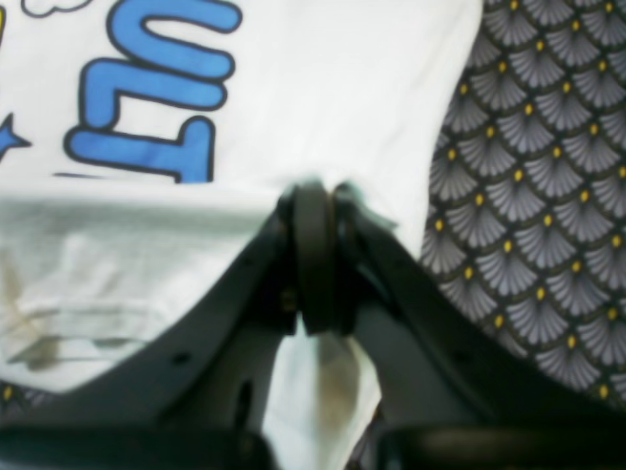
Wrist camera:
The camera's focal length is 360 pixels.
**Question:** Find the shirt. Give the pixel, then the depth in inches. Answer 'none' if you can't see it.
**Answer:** (313, 85), 7.4 inches

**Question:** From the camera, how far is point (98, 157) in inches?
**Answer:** It's about 7.1 inches away.

